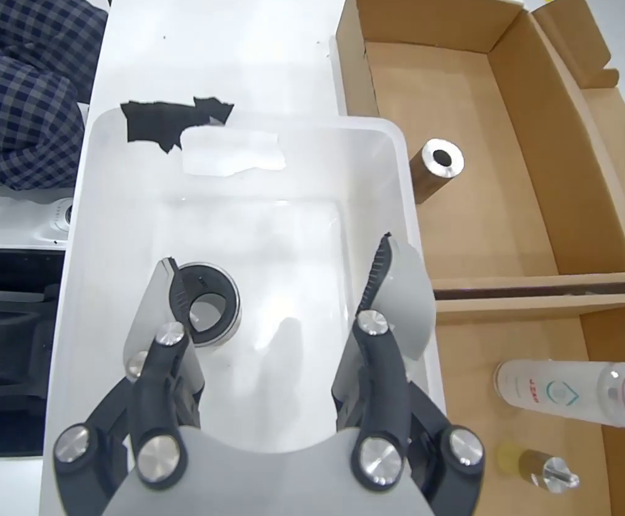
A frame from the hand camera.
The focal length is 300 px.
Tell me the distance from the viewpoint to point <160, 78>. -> 28.8 cm.
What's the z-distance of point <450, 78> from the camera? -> 35.6 cm.
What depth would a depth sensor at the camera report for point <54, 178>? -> 41.3 cm.
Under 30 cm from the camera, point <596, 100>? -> No.
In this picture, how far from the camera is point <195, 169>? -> 22.1 cm.
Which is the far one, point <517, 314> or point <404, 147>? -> Point <517, 314>.
